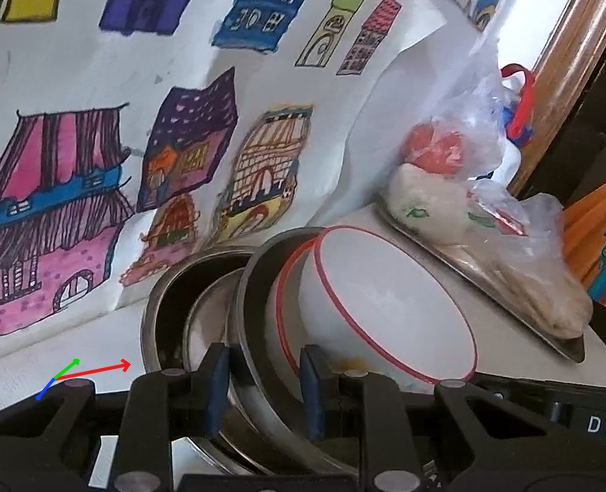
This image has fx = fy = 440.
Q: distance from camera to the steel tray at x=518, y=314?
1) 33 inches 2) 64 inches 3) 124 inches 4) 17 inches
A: 4
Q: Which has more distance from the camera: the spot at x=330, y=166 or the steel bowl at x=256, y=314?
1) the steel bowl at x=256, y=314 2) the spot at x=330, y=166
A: 2
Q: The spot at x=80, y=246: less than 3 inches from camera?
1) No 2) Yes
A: 1
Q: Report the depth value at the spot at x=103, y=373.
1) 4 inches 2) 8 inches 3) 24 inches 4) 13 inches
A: 2
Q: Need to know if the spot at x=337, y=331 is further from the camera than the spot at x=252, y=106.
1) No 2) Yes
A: 1
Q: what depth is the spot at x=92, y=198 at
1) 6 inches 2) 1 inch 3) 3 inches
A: 1
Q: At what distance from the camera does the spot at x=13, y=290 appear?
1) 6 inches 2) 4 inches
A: 1
